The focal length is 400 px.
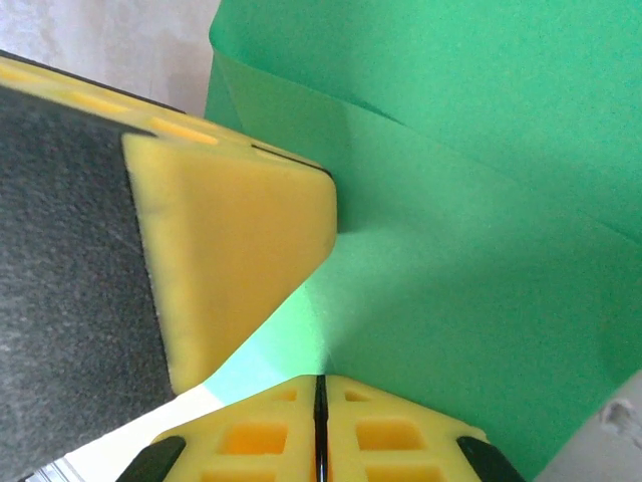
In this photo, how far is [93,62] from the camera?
11.3cm

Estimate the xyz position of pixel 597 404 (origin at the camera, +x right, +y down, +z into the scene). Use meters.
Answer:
(0.044, 0.025, 0.062)

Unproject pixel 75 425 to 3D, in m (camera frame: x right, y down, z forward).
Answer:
(-0.032, 0.024, 0.052)

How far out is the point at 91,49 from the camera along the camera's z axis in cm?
11.2

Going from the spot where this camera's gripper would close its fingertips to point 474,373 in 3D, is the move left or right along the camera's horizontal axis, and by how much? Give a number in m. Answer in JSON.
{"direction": "right", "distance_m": 0.027}

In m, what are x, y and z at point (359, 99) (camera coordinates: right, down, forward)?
(0.007, -0.026, 0.071)

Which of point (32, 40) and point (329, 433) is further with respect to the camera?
point (32, 40)

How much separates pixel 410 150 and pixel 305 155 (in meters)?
0.022

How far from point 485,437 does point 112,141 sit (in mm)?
72

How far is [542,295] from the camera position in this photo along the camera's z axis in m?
0.062

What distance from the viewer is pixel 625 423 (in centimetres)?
6.0

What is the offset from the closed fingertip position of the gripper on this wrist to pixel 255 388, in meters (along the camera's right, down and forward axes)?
(-0.019, 0.004, 0.017)

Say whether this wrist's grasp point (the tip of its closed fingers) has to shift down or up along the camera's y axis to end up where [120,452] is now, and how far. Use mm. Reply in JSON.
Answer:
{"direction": "down", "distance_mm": 60}

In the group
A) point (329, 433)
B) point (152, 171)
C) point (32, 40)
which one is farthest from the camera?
point (32, 40)

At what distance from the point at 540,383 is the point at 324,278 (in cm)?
4.4

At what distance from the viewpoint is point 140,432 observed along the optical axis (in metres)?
0.162

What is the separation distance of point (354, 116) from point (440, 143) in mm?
17

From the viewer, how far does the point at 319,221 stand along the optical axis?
0.070 m

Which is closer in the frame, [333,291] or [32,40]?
[333,291]

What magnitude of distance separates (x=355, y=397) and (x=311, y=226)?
3.7 cm

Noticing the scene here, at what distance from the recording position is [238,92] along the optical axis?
85 millimetres

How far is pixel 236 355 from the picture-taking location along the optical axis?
0.111 meters

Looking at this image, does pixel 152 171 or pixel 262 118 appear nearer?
pixel 152 171

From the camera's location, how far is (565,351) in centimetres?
6.2

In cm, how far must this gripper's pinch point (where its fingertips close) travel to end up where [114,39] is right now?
10.7

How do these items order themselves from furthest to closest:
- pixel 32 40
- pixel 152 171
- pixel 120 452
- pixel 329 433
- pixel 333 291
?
pixel 120 452 → pixel 32 40 → pixel 333 291 → pixel 329 433 → pixel 152 171
